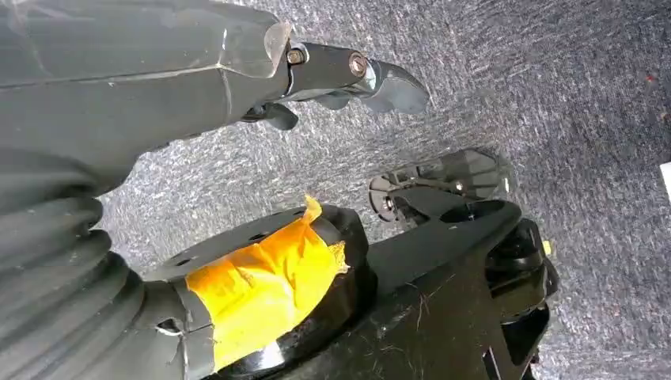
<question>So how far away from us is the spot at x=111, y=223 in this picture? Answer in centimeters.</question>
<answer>About 100.3 cm.</answer>
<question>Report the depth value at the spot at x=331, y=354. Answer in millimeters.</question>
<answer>118 mm from the camera.</answer>
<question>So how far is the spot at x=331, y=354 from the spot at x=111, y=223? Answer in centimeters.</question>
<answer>It's about 112.0 cm.</answer>
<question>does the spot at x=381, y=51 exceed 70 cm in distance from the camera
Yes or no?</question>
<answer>no</answer>
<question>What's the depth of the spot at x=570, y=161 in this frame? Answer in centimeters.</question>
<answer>Estimated at 49.2 cm.</answer>
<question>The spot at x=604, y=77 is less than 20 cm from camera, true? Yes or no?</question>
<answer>no</answer>
